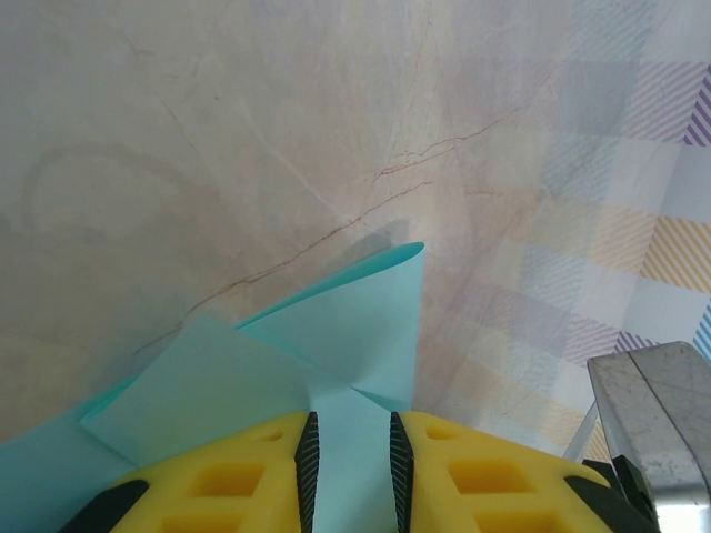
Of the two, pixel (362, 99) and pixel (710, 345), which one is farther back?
I think pixel (710, 345).
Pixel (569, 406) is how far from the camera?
About 41.9 cm from the camera.
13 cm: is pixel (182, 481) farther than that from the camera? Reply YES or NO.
NO
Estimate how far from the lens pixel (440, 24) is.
Somewhere near 8.9 cm.
